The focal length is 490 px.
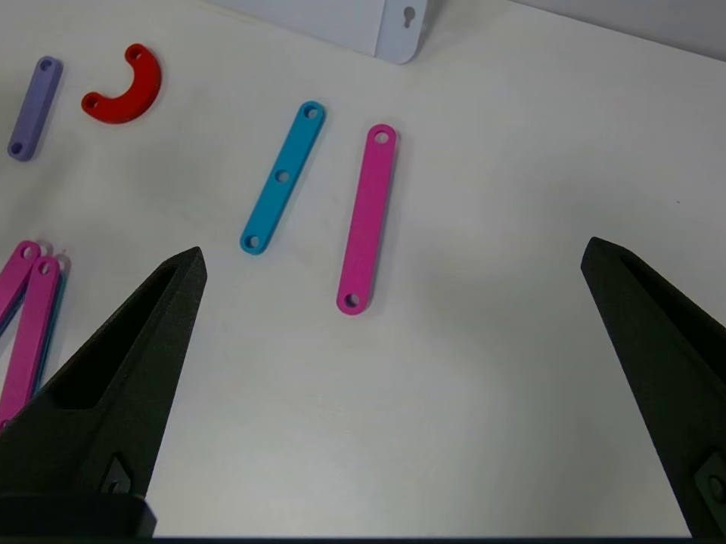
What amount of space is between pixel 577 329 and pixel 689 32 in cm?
21.2

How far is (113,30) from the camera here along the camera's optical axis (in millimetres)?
399

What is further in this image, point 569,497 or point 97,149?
point 97,149

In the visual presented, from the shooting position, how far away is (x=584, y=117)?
1.108 feet

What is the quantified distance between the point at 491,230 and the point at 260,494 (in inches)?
9.02

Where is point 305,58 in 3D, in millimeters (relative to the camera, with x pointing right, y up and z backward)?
(-44, 161, -372)

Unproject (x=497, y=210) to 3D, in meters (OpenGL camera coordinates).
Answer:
(0.090, 0.041, -0.332)

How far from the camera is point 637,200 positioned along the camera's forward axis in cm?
32.3

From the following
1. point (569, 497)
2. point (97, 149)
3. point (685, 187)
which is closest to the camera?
point (569, 497)

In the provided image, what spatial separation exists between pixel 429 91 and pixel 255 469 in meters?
0.286

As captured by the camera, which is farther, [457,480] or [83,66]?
[83,66]

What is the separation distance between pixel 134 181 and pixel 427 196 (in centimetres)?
21.9

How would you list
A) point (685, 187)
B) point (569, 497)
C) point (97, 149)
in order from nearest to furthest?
point (569, 497) < point (685, 187) < point (97, 149)

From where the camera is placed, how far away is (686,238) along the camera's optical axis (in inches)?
12.38

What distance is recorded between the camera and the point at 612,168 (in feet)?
1.078

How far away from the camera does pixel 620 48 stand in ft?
1.128

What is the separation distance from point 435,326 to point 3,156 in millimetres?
365

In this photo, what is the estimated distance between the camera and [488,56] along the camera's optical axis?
1.164ft

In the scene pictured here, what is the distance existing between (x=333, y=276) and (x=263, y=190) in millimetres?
80

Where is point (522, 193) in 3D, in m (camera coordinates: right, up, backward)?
(0.107, 0.053, -0.333)

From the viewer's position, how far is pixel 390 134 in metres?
0.339

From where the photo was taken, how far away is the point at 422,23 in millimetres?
338

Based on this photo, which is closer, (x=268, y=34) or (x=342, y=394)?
(x=342, y=394)
